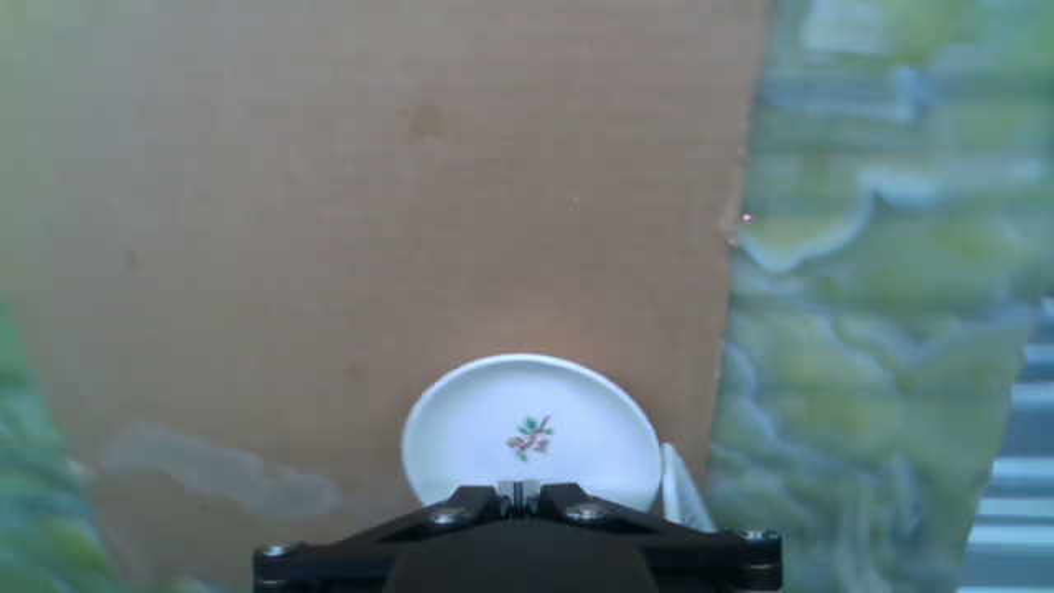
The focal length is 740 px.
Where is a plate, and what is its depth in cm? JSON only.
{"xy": [524, 417], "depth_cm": 29.7}
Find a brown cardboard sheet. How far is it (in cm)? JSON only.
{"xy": [359, 191], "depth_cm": 26.2}
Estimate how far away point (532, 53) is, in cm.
23.1
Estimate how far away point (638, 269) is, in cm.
26.7
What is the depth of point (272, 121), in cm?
25.2
